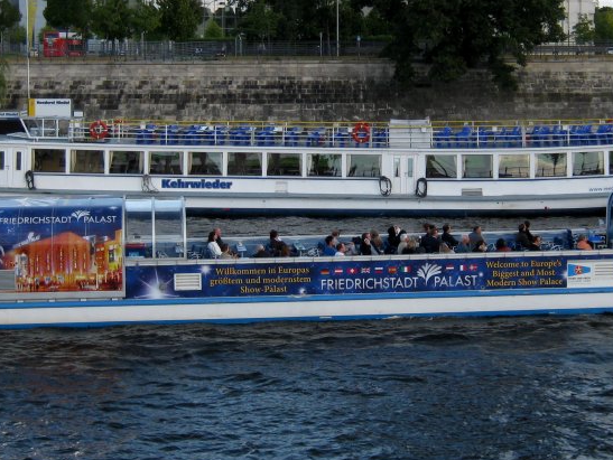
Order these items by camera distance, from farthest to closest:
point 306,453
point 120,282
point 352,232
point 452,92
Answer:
point 452,92 > point 352,232 > point 120,282 > point 306,453

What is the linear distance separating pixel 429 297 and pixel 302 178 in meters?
15.3

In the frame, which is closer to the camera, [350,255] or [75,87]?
[350,255]

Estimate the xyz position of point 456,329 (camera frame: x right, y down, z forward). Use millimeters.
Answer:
(3528, 2333, 25383)

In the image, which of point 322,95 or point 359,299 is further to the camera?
point 322,95

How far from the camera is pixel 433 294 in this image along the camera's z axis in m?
25.8

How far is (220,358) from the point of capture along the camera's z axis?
23588mm

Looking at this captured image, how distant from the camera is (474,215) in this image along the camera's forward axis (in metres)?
40.3

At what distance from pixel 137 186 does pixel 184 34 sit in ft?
130

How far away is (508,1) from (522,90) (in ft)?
23.6

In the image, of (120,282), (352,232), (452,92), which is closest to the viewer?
(120,282)

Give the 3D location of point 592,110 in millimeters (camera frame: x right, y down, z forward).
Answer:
(16225, -6786, 60245)

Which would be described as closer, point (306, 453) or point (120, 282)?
point (306, 453)

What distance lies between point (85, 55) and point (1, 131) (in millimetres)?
20341

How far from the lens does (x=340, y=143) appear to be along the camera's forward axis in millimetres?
42161

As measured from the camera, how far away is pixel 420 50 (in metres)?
61.2

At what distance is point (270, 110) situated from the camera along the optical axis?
60.5 metres

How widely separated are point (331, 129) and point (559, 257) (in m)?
20.9

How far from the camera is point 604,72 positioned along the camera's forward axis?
6217 centimetres

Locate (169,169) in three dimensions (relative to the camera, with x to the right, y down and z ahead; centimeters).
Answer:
(-514, -229, 4081)

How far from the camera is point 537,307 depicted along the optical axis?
85.8ft

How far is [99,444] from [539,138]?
26.0 m

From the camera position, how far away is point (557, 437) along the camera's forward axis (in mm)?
19023
